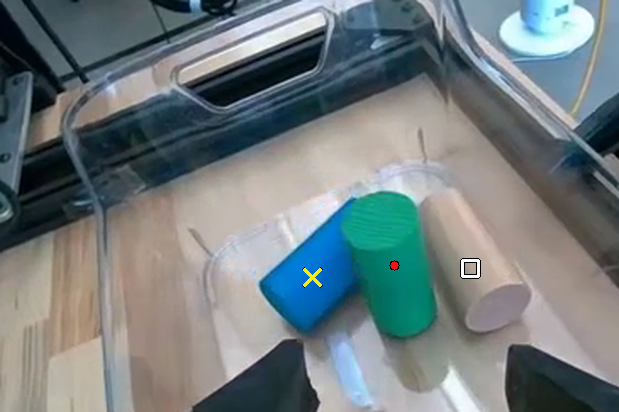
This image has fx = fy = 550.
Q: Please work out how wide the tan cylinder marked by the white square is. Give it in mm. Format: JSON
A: {"value_mm": 27}
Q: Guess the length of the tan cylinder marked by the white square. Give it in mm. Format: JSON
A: {"value_mm": 66}
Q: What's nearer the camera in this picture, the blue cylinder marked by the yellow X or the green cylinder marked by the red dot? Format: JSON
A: {"value": "green cylinder"}
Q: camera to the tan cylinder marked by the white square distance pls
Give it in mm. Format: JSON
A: {"value_mm": 223}
